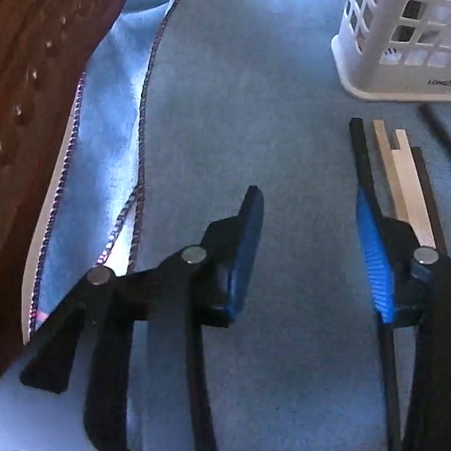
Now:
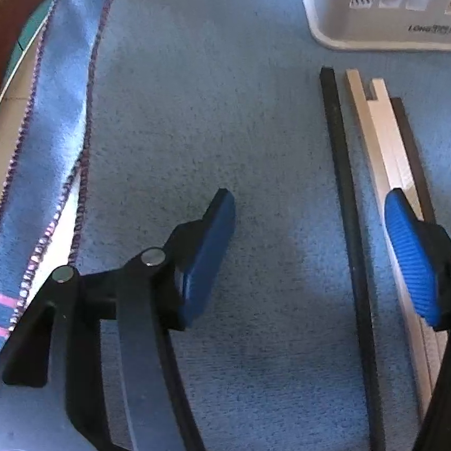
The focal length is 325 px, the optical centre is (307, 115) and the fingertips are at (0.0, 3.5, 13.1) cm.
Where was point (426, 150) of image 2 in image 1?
[441, 194]
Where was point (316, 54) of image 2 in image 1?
[346, 103]
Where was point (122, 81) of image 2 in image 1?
[172, 121]
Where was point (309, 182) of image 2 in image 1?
[340, 223]
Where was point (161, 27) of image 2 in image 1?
[205, 68]
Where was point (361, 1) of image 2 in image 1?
[390, 59]
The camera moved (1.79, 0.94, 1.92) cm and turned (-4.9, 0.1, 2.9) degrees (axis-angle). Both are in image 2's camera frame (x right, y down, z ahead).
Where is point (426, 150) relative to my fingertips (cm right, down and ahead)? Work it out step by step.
Match in image 1: (441, 194)
Lens distortion: too large to triangulate
Depth by eye ≈ 15.6 cm
Right of the camera ≈ 6.0 cm
Down from the camera ≈ 1.8 cm
Offset = (right, down, depth) - fingertips = (6.0, 1.8, 15.6) - (0.0, 3.5, 13.1) = (6.0, -1.7, 2.5) cm
Between the fingers? no
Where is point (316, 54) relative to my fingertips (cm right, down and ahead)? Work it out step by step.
Match in image 1: (346, 103)
Lens distortion: small
With the camera's turn undone = (346, 103) rotated by (4.9, -0.1, -2.9) degrees = (344, 73)
Parallax in x = 344 - 316 = 28 px
Pixels from centre = 344 - 307 = 37 px
Depth = (focal length × move right - pixels from centre × move ahead) / parallax = (325 × 1.79 - 37 × 1.92) / 28 = (581.75 - 71.04) / 28 = 510.71 / 28 = 18.2 cm
Right of the camera = (x - centre x) × depth / focal length = (316 - 307) × 18.2 / 325 = 0.5 cm
Down from the camera = (y - centre y) × depth / focal length = (54 - 115) × 18.2 / 325 = -3.4 cm
Offset = (right, down, depth) - fingertips = (0.5, -3.4, 18.2) - (0.0, 3.5, 13.1) = (0.5, -6.9, 5.1) cm
Between the fingers? no
